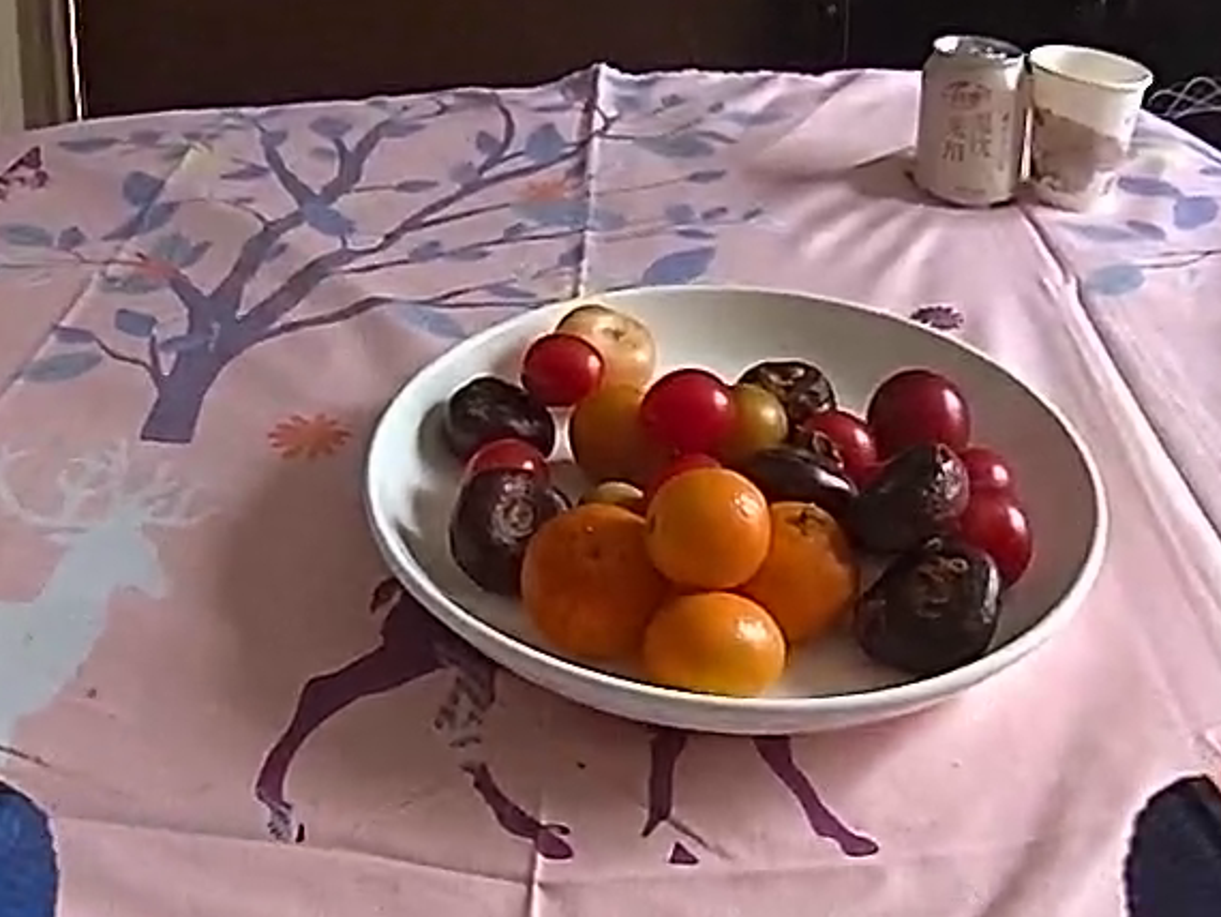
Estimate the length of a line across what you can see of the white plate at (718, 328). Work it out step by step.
Physical size ≈ 25.5 cm
Opposite edges: (369, 509), (1104, 509)
Size in pixels = 1104 - 369 = 735 px
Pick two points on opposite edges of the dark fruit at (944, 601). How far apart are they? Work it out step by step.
Physical size ≈ 4.5 cm
Opposite edges: (886, 660), (989, 557)
Size in pixels = √((989 - 886)² + (660 - 557)²) = 146 px
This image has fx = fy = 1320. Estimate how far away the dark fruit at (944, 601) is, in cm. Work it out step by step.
Distance from the camera = focal length · physical size / size in pixels = 1320 · 4.5 / 146 = 40.7 cm
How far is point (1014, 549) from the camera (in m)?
0.417
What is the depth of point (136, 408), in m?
0.553
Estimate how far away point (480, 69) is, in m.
1.446
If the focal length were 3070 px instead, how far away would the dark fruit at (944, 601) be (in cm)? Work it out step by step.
Distance from the camera = focal length · physical size / size in pixels = 3070 · 4.5 / 146 = 94.6 cm
